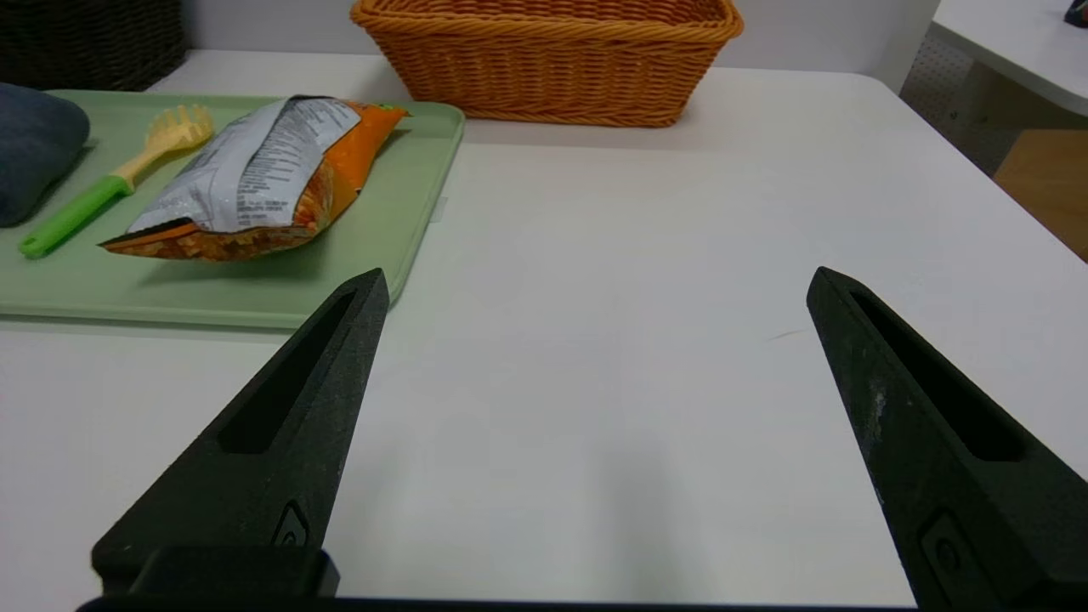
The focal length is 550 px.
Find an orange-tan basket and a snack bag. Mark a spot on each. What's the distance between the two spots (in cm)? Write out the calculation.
Orange-tan basket: at (598, 62), depth ≈ 40.9 cm
Snack bag: at (269, 184), depth ≈ 27.2 cm
Difference across the image ≈ 21.3 cm
Depth difference = 40.9 - 27.2 = 13.7 cm
Distance = √(difference across the image² + depth difference²) = √(21.3² + 13.7²) = 25.3 cm
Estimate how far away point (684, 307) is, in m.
0.293
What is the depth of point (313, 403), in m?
0.080
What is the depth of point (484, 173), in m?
0.396
